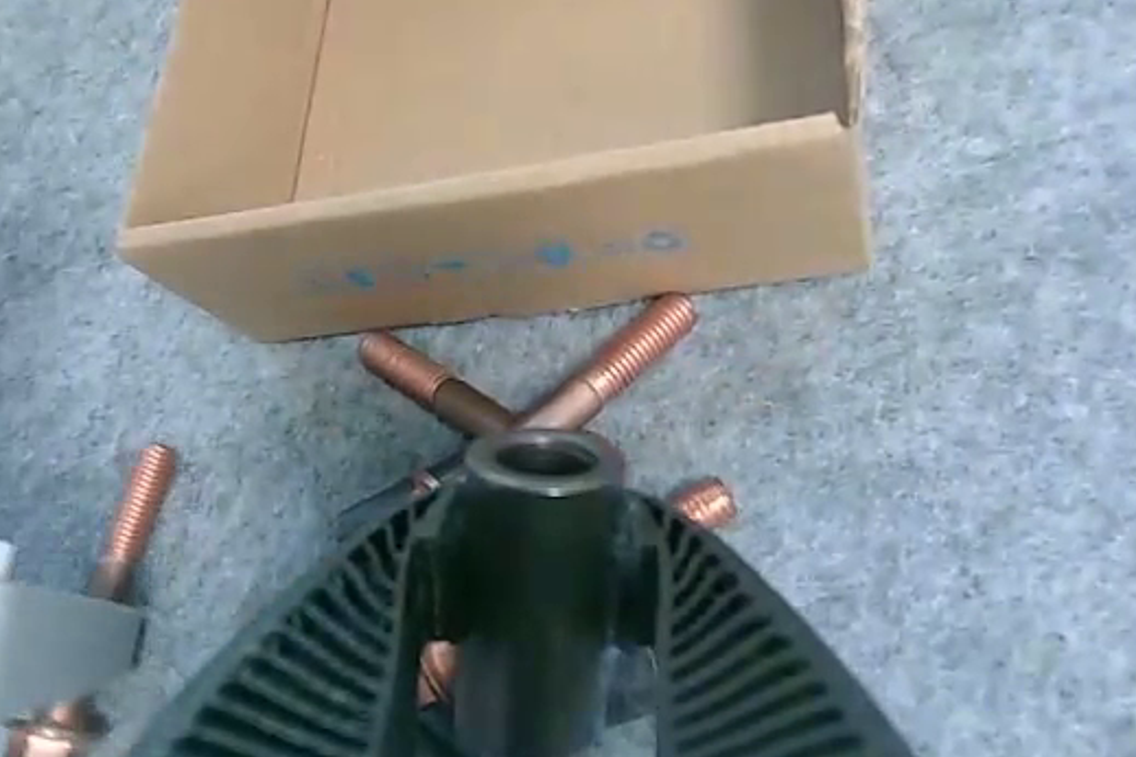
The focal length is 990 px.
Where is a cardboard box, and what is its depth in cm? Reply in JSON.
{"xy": [513, 57], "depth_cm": 26.2}
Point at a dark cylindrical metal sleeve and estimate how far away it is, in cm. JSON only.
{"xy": [537, 502], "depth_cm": 11.0}
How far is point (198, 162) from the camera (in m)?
0.23
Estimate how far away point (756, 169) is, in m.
0.17
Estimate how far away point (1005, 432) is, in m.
0.18
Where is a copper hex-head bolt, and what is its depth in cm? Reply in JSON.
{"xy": [51, 742], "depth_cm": 21.0}
